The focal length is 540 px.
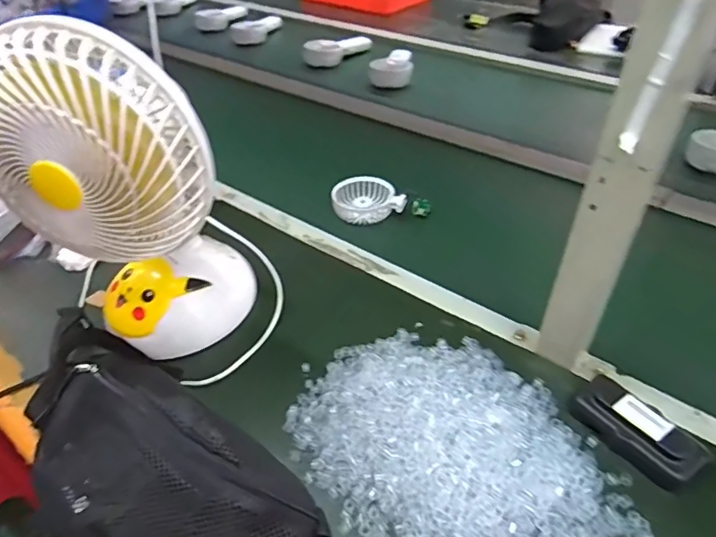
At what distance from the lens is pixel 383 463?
0.462 metres

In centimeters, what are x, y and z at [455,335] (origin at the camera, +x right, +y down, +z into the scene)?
(10.2, 7.1, 57.9)

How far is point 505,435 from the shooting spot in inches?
18.71

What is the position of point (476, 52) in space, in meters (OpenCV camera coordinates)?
(0.262, -0.489, 1.254)

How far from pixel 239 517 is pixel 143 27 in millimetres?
1710

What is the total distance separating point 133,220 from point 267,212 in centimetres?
35.4

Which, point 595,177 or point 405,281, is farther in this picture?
point 405,281

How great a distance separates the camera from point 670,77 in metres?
0.376

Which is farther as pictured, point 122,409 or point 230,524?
point 122,409

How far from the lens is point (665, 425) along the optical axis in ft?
1.554

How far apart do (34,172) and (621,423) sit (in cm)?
52.8

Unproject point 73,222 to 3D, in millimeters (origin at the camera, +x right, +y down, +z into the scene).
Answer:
(-246, -40, 444)

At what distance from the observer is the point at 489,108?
1299mm

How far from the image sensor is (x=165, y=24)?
1.623 meters

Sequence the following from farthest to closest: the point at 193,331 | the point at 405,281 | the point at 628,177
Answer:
the point at 405,281
the point at 193,331
the point at 628,177

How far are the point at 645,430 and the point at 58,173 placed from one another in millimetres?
522

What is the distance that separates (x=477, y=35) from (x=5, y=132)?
1.264 m

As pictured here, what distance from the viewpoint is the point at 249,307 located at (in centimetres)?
61.8

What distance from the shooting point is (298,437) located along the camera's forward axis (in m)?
0.492

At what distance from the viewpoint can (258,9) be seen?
1.637 meters

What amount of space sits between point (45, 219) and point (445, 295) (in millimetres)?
435

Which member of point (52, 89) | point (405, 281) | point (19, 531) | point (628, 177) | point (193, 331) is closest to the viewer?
point (52, 89)
